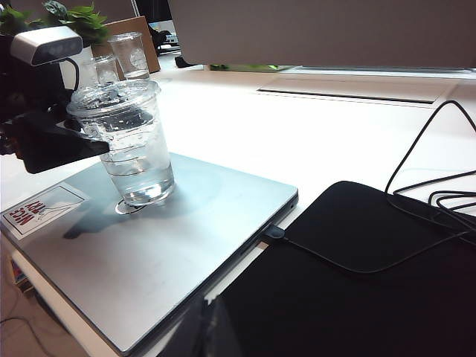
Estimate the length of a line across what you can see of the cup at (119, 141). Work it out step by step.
True size ≈ 13.7 cm
Edges: (110, 83), (130, 204)
Size in the image = √((130 − 110)² + (204 − 83)²) = 123 px
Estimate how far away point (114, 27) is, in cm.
103.5
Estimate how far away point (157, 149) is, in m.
0.363
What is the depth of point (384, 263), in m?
0.275
